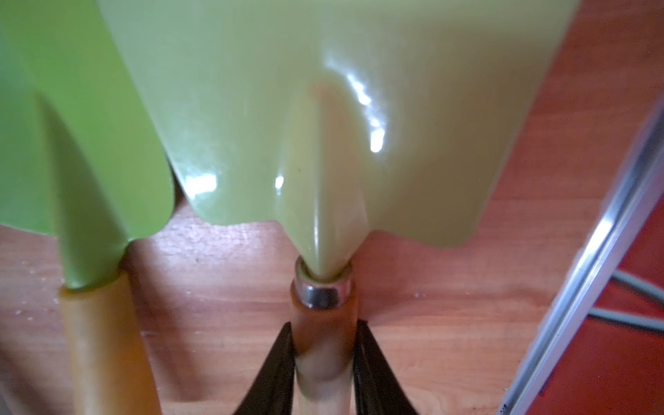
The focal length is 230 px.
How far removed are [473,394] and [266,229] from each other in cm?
13.7

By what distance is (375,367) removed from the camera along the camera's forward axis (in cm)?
6.9

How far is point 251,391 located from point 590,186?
4.55 inches

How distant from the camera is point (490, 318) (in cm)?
9.8

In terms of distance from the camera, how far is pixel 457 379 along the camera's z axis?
0.381 feet

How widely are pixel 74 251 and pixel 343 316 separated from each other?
0.085 metres

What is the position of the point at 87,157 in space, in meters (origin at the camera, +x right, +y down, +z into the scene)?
(-0.068, -0.012, 0.066)

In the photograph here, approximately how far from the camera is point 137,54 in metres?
0.051

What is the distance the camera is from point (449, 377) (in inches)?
4.53

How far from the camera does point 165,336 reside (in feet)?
0.336

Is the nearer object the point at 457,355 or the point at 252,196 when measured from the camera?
the point at 252,196

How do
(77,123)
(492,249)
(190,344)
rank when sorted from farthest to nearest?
(190,344) → (492,249) → (77,123)

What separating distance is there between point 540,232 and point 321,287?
77mm

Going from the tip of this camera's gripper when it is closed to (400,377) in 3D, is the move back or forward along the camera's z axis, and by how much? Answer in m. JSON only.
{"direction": "forward", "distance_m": 0.020}

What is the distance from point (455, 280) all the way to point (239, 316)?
88 millimetres

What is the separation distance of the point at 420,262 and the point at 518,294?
1.77 inches

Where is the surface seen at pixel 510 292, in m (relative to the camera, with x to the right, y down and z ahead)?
(0.073, 0.033, 0.092)

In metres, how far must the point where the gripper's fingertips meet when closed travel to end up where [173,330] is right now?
0.067

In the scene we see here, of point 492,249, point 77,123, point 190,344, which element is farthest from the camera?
point 190,344

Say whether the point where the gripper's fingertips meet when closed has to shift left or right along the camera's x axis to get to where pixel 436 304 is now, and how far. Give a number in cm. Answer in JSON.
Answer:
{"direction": "right", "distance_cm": 4.5}

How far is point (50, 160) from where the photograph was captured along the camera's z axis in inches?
2.57

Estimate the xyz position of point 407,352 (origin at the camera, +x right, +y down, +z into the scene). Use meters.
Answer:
(0.038, 0.064, 0.107)

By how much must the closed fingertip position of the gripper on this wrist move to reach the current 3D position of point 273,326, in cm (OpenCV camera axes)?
(-2.3, -0.1, 0.5)

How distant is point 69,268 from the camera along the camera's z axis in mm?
73

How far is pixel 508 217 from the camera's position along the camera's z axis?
0.077 meters

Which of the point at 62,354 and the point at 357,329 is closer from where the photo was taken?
the point at 357,329

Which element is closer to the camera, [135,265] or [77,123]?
[77,123]
